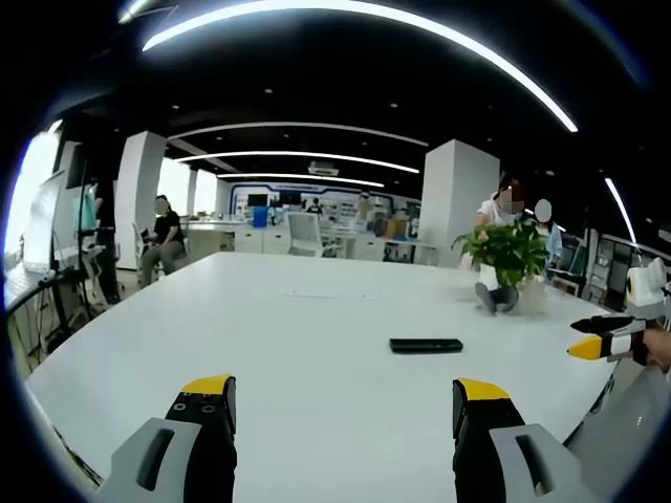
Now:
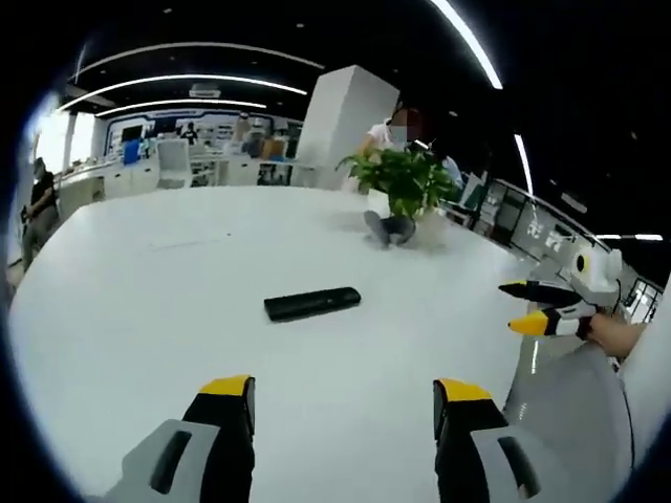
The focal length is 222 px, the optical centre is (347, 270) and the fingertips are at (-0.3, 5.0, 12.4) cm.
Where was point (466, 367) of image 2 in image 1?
[548, 408]
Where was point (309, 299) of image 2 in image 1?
[423, 342]
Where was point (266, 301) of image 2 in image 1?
[391, 339]
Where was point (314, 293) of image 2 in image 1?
[427, 340]
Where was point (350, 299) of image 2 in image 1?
[454, 347]
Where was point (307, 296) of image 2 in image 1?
[422, 340]
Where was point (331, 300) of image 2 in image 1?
[440, 345]
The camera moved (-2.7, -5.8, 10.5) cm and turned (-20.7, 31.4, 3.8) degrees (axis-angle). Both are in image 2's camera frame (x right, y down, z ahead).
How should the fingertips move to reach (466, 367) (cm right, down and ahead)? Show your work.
In image 1: (548, 408)
Lens distortion: too large to triangulate
Depth ≈ 27.5 cm
Right of the camera ≈ 17.7 cm
Down from the camera ≈ 14.5 cm
From the fingertips = (right, down, depth) - fingertips = (17.7, 14.5, 27.5) - (-0.3, 5.0, 12.4) = (18.0, 9.5, 15.1) cm
Between the fingers? no
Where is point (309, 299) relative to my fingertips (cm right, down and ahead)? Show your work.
In image 1: (423, 342)
Lens distortion: too large to triangulate
Depth ≈ 31.5 cm
Right of the camera = (x - centre x) × depth / focal length = (309 - 347) × 31.5 / 222 = -5.4 cm
Down from the camera = (y - centre y) × depth / focal length = (299 - 270) × 31.5 / 222 = 4.1 cm
From the fingertips = (right, down, depth) - fingertips = (-5.4, 4.1, 31.5) - (-0.3, 5.0, 12.4) = (-5.1, -0.9, 19.1) cm
Between the fingers? no
